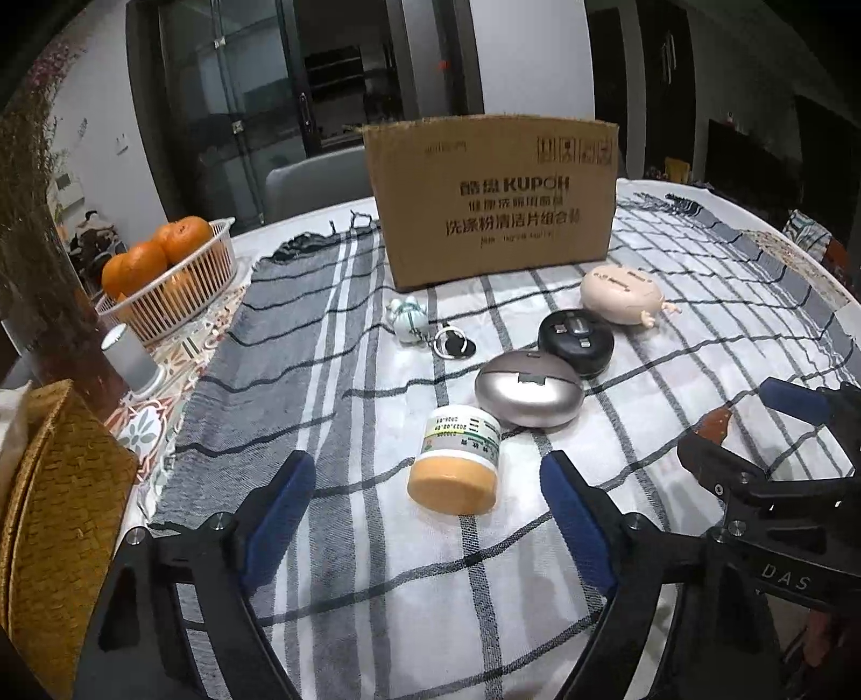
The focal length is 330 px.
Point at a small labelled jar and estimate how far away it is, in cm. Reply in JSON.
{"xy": [452, 475], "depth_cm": 12.8}
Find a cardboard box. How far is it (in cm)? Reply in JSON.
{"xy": [473, 195], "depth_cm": 24.5}
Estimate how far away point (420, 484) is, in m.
0.13
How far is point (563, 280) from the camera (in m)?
0.29
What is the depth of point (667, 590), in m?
0.10
